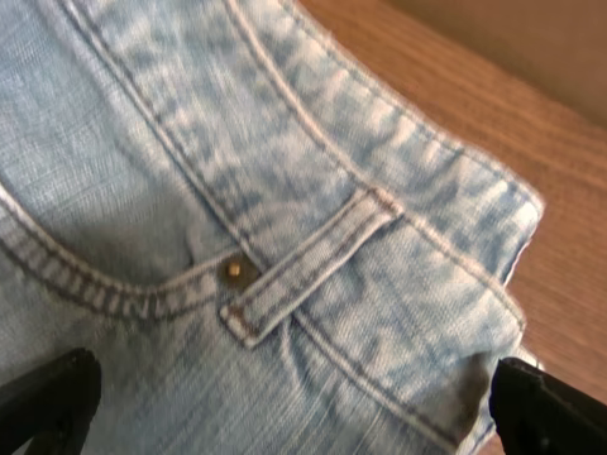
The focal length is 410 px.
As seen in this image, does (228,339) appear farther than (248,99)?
No

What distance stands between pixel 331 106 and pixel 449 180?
65 millimetres

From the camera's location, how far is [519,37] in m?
0.207

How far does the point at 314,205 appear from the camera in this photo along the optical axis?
0.569 ft

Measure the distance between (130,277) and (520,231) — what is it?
0.170 meters

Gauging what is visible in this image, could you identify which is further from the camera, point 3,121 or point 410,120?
point 410,120

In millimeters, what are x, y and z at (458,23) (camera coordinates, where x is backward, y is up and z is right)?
(-215, 107, 81)

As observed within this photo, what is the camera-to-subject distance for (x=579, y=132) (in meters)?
0.224

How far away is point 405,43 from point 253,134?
10.0 centimetres

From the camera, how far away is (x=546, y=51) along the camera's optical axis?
0.207 metres

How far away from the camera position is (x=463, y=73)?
0.716 ft

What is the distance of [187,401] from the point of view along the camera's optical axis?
0.461 ft

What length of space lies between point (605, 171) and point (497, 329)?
4.77 inches

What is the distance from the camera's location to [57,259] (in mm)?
146

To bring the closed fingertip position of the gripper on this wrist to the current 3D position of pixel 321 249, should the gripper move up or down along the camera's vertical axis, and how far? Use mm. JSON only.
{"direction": "up", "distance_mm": 25}

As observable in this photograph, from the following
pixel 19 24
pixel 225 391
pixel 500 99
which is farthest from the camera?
pixel 500 99

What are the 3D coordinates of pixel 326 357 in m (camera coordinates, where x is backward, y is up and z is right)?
(-0.152, -0.048, 0.009)

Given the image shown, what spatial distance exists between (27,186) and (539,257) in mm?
219

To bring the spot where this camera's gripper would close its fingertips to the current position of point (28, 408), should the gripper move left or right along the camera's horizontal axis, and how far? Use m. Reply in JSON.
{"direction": "left", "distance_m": 0.046}

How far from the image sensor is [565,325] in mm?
181

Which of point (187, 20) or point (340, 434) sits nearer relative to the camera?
point (340, 434)

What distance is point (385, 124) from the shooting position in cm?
19.8

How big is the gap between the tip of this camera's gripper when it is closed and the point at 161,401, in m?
0.068

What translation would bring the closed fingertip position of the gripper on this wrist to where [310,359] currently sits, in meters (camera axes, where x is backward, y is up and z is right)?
(-0.056, -0.015, 0.005)

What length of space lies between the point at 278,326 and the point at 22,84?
0.476 ft

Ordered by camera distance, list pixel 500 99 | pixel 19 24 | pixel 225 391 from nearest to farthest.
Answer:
pixel 225 391 < pixel 19 24 < pixel 500 99

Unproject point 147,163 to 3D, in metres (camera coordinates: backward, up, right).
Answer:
(-0.166, 0.026, -0.064)
